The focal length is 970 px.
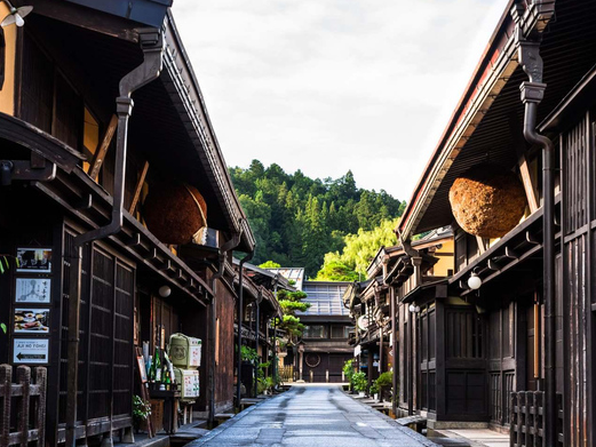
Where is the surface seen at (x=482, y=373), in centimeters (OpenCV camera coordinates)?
(453, 369, 2358)

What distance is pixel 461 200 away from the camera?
18.1 m

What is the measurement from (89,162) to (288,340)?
62645 mm

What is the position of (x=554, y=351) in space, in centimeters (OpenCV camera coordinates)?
(305, 152, 1140)

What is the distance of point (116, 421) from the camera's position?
1609cm

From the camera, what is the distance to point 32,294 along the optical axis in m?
12.1

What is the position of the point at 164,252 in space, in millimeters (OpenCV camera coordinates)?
(-2590, 555, 18745)

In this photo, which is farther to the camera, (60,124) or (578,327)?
(60,124)

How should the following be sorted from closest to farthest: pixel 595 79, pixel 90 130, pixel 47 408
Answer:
1. pixel 595 79
2. pixel 47 408
3. pixel 90 130

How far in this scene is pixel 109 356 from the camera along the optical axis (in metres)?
16.1

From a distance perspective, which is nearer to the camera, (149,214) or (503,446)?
(503,446)

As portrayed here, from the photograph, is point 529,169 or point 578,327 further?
point 529,169

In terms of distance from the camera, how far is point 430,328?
84.2 ft

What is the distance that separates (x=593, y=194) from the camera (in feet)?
33.5

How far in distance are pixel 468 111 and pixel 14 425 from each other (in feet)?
26.3

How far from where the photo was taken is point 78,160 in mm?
10345

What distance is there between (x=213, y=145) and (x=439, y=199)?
21.7 feet

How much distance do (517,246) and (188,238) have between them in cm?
829

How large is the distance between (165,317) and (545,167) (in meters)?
16.4

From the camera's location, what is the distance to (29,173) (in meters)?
10.2

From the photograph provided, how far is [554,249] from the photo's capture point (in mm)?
11483

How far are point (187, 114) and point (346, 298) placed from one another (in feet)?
197

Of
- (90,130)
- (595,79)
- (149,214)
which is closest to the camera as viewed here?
(595,79)
